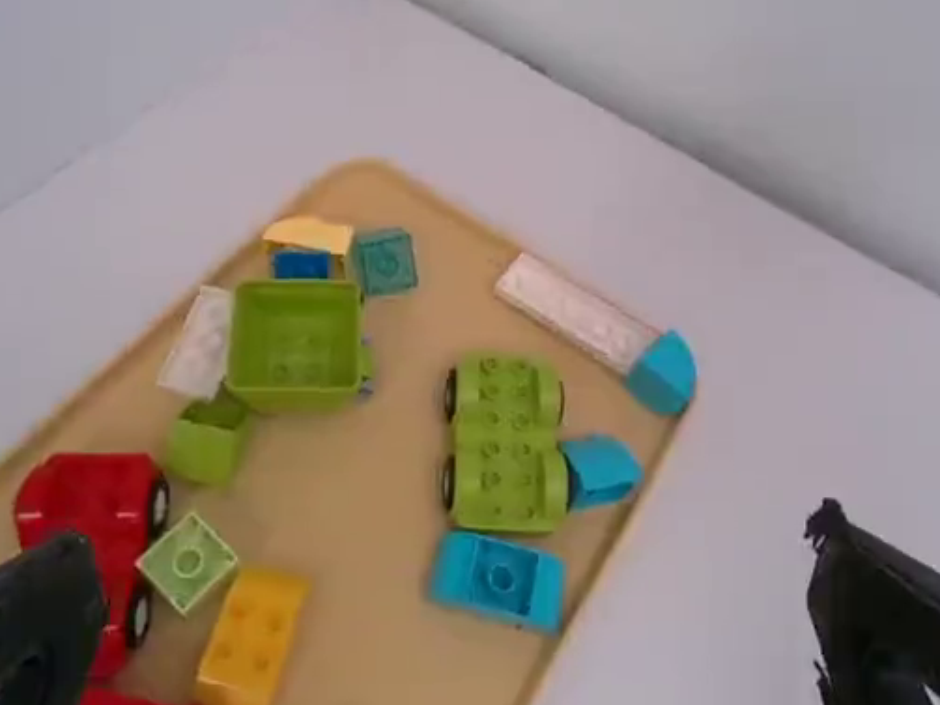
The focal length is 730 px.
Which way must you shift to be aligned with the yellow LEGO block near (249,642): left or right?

left

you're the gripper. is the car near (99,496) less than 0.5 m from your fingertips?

yes

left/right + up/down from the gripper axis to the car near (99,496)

left: 0.160 m, down: 0.149 m

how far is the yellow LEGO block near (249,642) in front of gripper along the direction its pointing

0.143 m

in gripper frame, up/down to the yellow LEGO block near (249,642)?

down: 0.193 m

